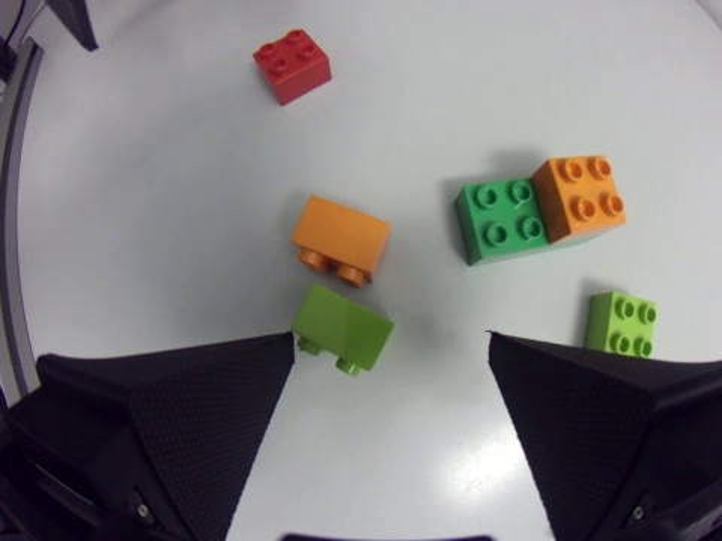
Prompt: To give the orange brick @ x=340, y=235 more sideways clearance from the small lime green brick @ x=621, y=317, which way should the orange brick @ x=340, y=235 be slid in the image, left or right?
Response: left

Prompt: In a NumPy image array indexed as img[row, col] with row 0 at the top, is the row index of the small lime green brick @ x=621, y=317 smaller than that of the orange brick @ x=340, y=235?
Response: no

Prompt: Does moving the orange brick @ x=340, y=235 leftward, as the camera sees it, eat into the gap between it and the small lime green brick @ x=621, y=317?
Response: no

